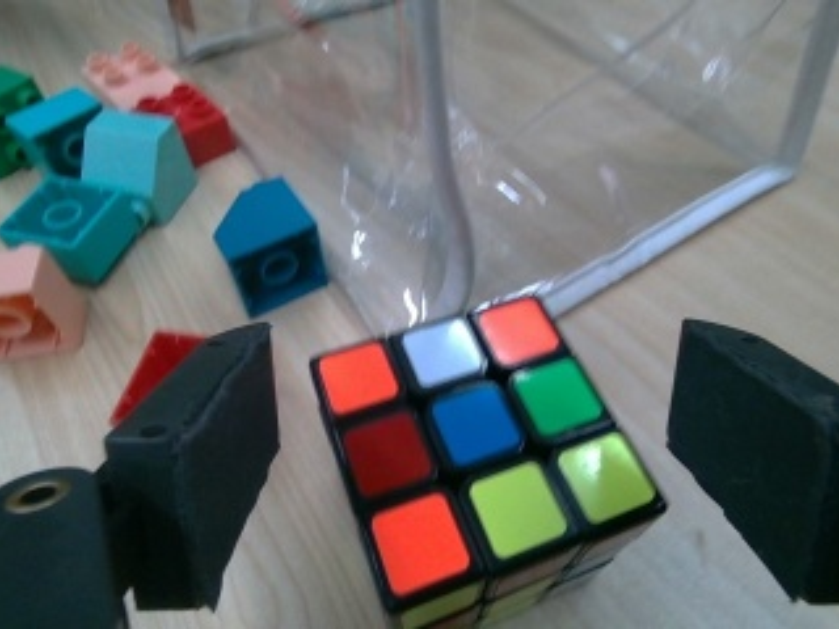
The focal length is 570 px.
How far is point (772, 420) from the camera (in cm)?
7.3
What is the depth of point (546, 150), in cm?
26.3
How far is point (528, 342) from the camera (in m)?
0.125
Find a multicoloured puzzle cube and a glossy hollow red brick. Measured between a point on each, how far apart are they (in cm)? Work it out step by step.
Multicoloured puzzle cube: pixel (504, 491), depth ≈ 10.5 cm
Glossy hollow red brick: pixel (187, 106), depth ≈ 24.7 cm
Difference across the image ≈ 17.1 cm
Depth difference = 24.7 - 10.5 = 14.2 cm
Distance = √(difference across the image² + depth difference²) = √(17.1² + 14.2²) = 22.2 cm
